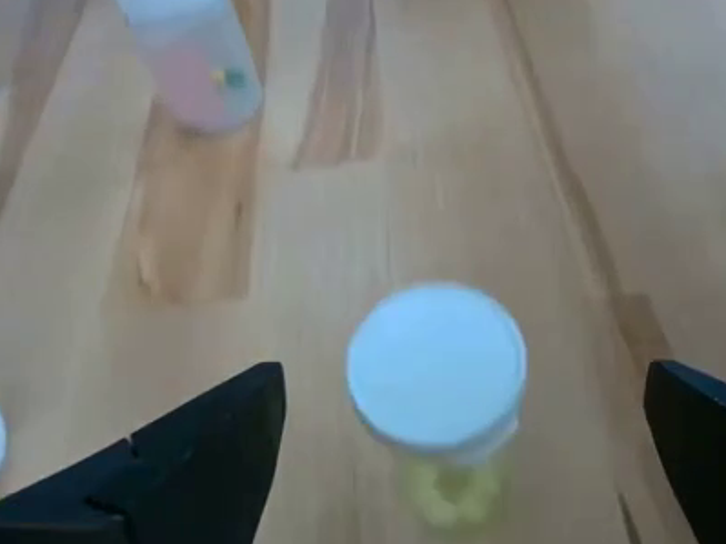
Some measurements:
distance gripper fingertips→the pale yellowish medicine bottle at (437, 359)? 2.2cm in a straight line.
